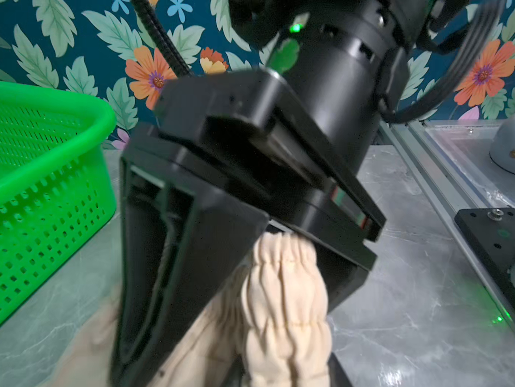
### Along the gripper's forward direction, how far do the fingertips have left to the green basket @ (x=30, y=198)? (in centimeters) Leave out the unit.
10.6

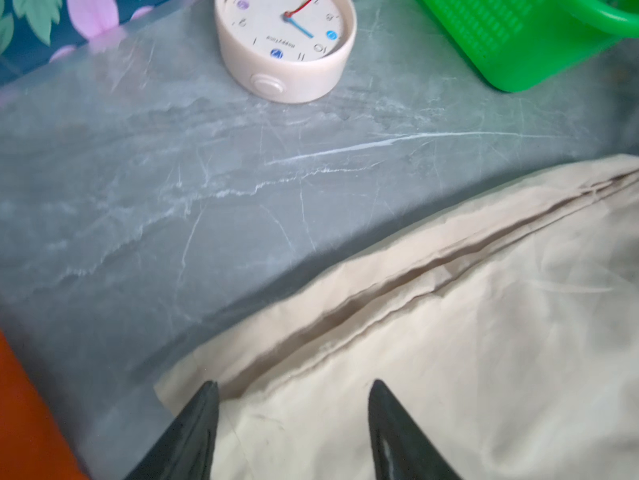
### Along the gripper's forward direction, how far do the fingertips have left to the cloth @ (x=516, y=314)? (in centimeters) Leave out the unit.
8.8

